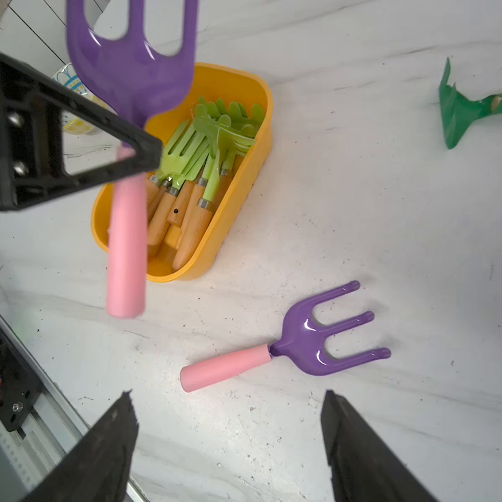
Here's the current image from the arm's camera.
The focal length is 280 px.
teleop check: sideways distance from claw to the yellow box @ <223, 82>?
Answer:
1.3cm to the left
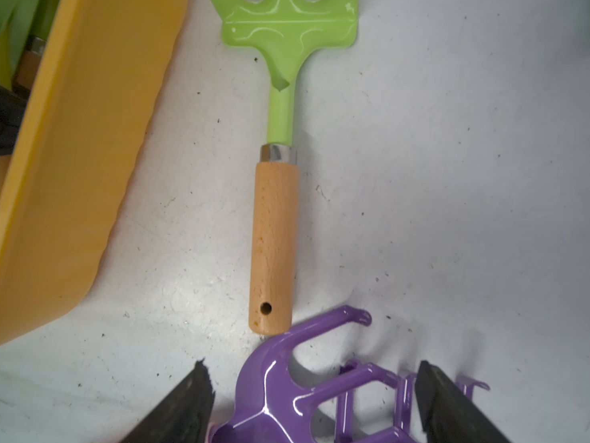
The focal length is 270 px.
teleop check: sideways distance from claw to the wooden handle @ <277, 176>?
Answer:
2.0cm to the left
